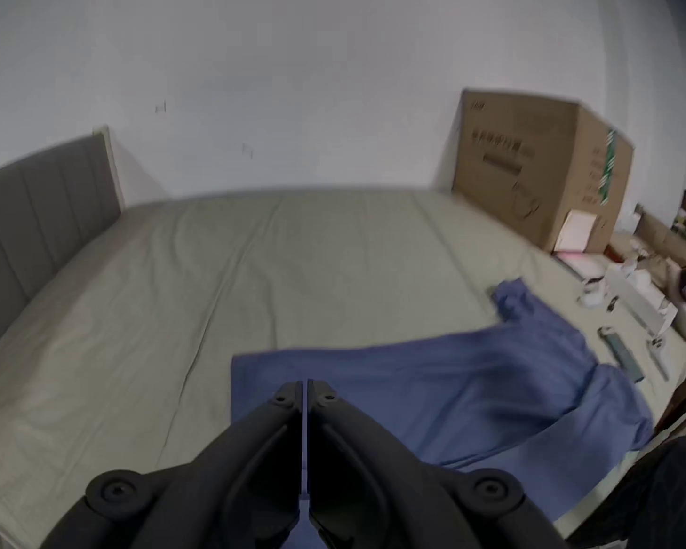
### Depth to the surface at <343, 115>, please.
It's 921mm away.

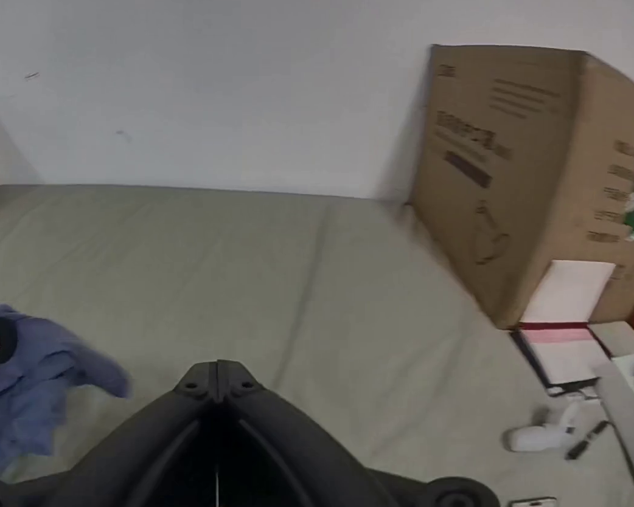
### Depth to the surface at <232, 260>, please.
It's 678mm away.

